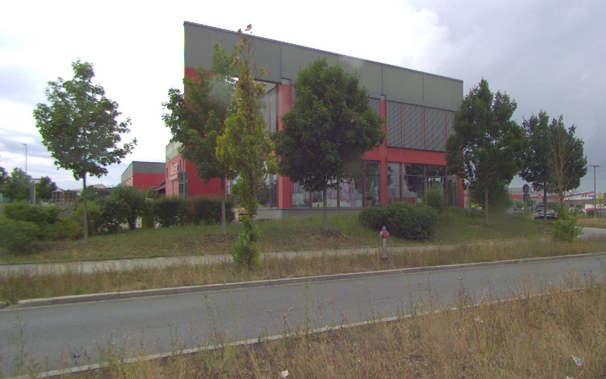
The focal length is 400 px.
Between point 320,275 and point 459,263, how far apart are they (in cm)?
506

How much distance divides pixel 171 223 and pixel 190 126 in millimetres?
8158

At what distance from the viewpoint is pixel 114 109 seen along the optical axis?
15.0 m

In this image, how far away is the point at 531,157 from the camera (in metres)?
28.8

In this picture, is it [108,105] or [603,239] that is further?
[603,239]

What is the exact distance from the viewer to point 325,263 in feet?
35.3

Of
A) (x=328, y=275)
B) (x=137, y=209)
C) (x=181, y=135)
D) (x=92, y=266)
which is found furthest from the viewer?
(x=137, y=209)

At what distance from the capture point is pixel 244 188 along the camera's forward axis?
10.4 m

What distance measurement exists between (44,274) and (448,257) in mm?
10902

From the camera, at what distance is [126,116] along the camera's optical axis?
15696 mm

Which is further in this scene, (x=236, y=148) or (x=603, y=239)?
(x=603, y=239)

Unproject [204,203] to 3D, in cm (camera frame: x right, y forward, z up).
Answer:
(-537, 2234, -76)

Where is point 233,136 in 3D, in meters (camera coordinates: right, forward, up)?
(-1.68, 9.95, 1.24)

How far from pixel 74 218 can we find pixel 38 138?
4518mm

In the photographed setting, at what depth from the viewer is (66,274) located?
913 centimetres

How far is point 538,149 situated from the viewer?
28935 mm

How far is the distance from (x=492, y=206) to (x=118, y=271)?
30050 mm

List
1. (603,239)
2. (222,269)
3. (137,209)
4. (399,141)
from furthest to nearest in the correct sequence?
1. (399,141)
2. (137,209)
3. (603,239)
4. (222,269)

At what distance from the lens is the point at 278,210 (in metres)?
26.8

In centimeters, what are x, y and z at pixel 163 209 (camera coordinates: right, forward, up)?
(-723, 2122, -99)

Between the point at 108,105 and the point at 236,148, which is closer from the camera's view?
the point at 236,148

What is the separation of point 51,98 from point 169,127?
154 inches

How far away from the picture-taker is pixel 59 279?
8.98 m
